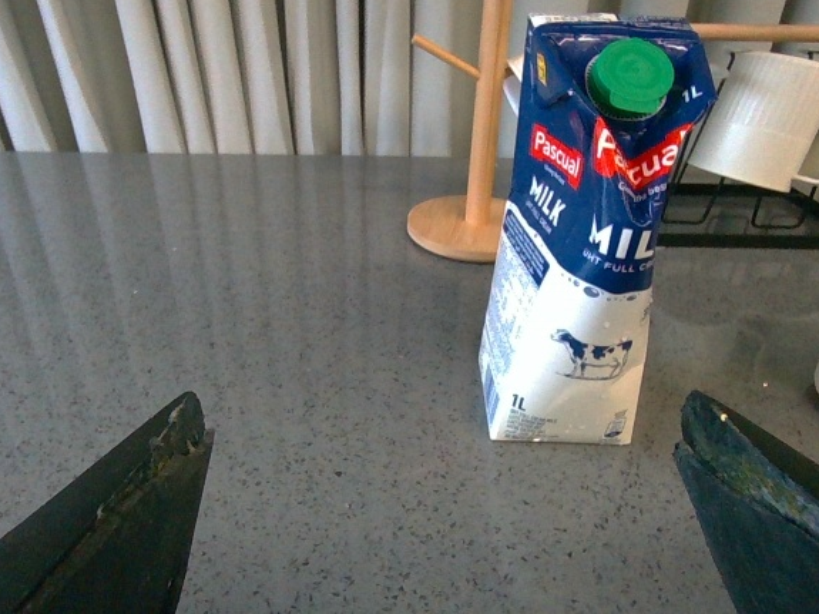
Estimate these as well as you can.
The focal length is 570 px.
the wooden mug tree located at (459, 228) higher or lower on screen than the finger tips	higher
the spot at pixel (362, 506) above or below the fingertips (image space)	below
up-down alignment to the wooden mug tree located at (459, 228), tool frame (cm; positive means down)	+14.5
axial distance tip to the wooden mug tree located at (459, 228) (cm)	38.7
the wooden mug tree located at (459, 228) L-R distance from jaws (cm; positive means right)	+6.1
